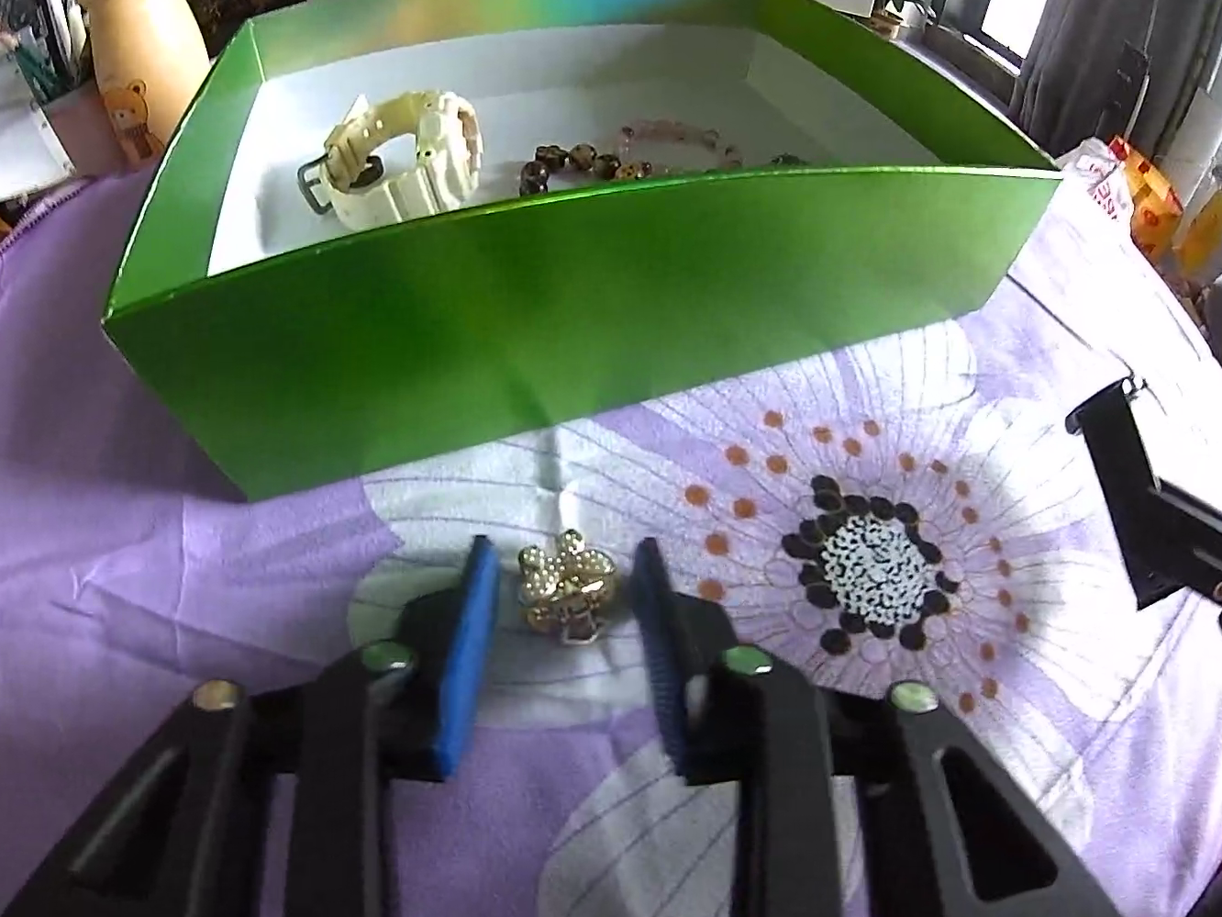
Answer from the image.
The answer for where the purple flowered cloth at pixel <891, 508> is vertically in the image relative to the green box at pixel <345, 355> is down.
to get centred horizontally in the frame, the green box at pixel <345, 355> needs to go right.
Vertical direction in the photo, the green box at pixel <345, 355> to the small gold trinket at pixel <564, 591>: down.
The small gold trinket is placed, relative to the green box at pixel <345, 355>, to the right in this shot.
